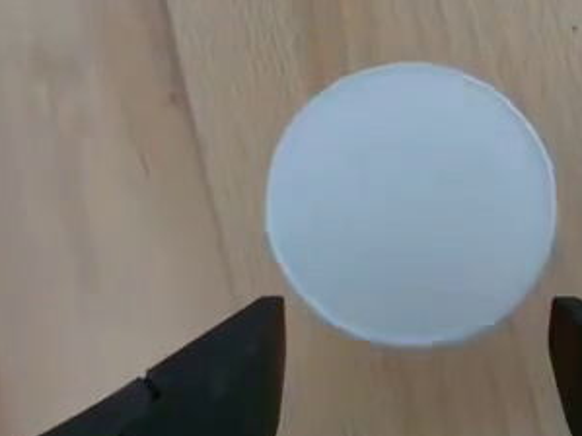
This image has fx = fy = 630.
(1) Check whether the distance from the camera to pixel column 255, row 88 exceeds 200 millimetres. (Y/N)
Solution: N
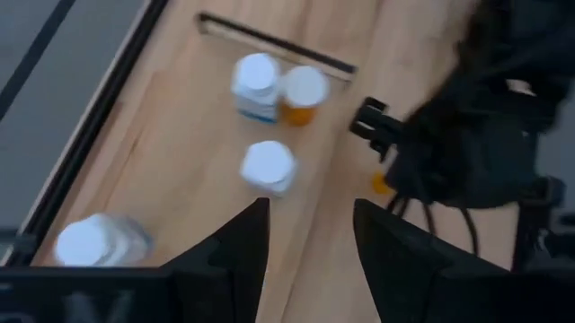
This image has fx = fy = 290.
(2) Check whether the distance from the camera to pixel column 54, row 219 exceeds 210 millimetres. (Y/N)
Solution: Y
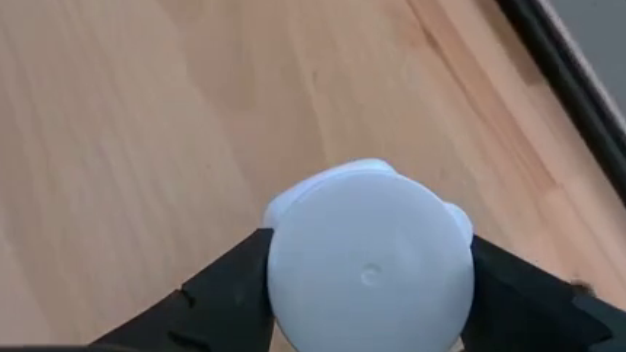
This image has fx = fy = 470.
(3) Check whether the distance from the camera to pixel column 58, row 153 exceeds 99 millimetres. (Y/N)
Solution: Y
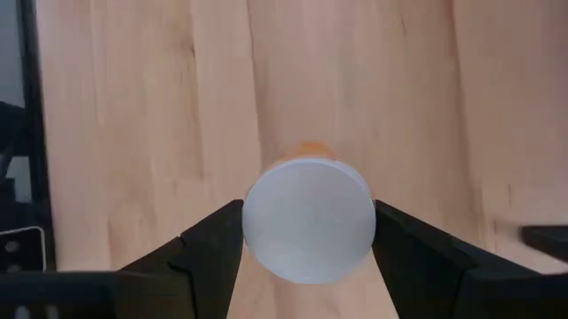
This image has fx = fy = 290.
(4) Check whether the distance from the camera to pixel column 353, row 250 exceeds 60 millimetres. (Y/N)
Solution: Y
